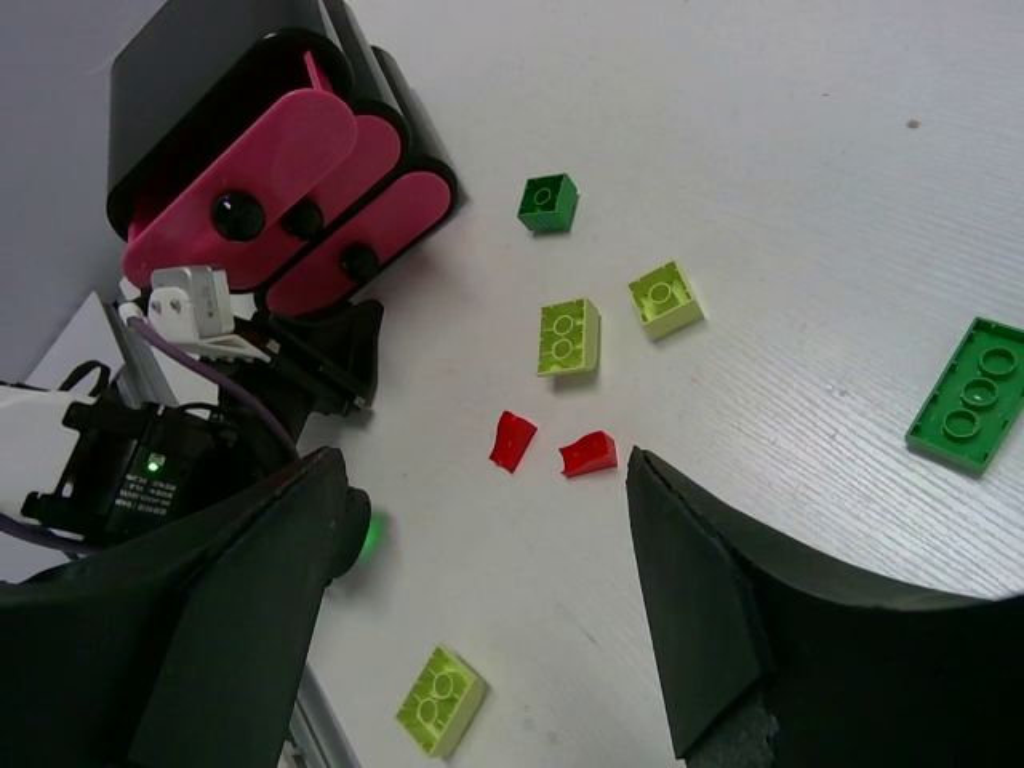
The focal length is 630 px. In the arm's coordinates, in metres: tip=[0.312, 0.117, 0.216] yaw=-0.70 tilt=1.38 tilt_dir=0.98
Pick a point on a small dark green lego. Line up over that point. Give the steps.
Small dark green lego: at (546, 208)
Where the gripper would land: (701, 589)
Error right in the picture ≈ -0.068 m
Error up in the picture ≈ 0.254 m
Picture right, in the arm's axes = (cos(yaw), sin(yaw)) = (cos(-0.70), sin(-0.70)) = (0.765, -0.644)
Picture up, in the arm's axes = (-sin(yaw), cos(yaw)) = (0.644, 0.765)
Move = error right · picture right + error up · picture up = -0.068 · (0.765, -0.644) + 0.254 · (0.644, 0.765) = (0.112, 0.238) m
Target = tip + move = (0.312, 0.117) + (0.112, 0.238) = (0.424, 0.355) m
Length of the move = √(0.112² + 0.238²) = 0.263 m
Already lined up (within 0.02 m)? 0.263 ≥ 0.02, so no
